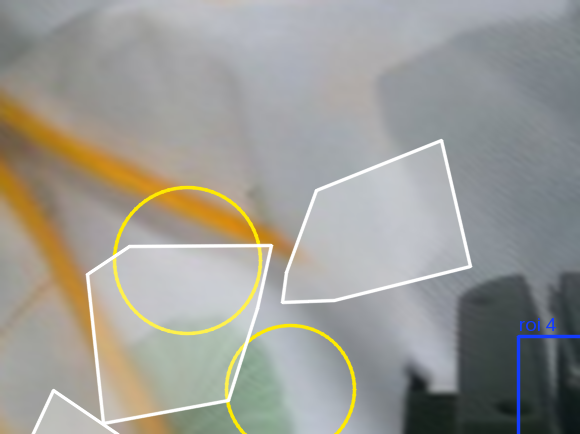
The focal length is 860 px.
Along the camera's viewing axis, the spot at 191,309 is twenty-two centimetres out.
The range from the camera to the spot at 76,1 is thirty-one centimetres.
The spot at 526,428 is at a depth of eight centimetres.
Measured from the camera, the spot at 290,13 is twenty-six centimetres away.
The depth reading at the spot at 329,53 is twenty-four centimetres.
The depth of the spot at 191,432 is twenty centimetres.
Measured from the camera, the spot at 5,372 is twenty-three centimetres away.
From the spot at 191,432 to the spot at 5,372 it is five centimetres.
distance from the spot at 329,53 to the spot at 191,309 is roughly eight centimetres
